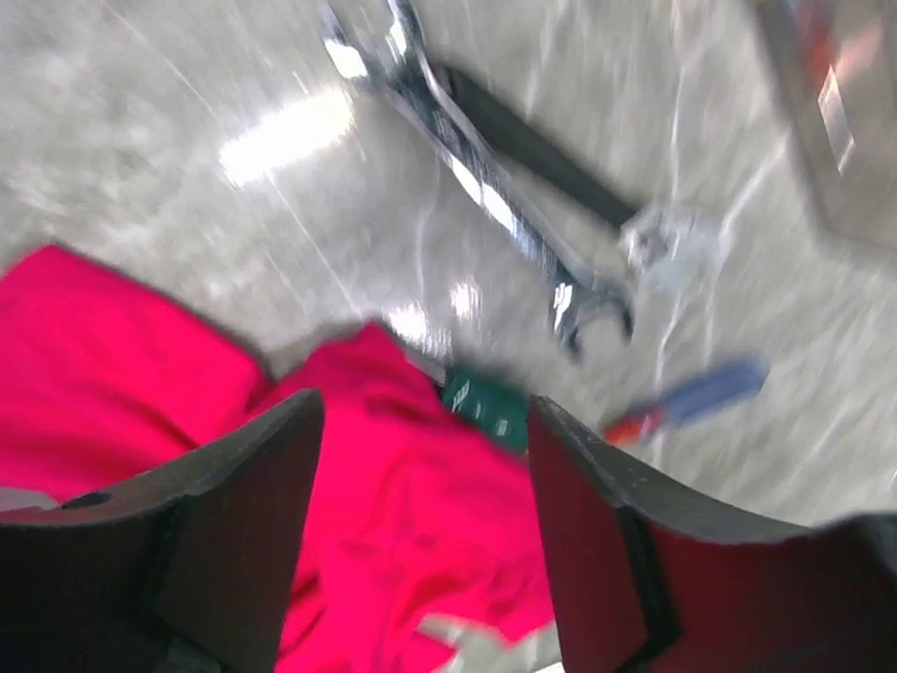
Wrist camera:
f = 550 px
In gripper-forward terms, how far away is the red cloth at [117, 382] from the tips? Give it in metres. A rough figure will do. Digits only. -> 0.08
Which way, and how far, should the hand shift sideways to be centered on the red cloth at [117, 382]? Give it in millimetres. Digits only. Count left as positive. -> +164
